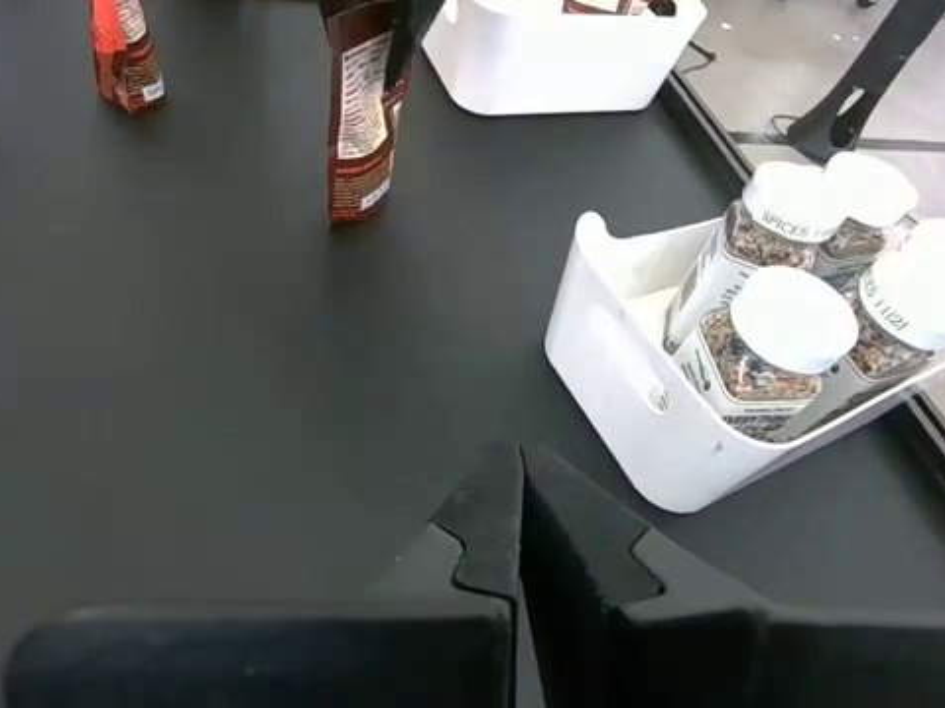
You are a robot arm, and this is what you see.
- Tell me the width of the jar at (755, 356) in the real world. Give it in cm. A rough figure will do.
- Probably around 6 cm.
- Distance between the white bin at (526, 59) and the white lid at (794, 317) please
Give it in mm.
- Just about 299 mm.
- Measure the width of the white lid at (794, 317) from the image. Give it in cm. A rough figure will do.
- Close to 4 cm.
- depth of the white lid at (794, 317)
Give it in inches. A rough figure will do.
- 10 in or so.
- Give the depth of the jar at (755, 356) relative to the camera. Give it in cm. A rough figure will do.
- 25 cm, roughly.
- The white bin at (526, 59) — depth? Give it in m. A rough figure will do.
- Depth: 0.45 m.
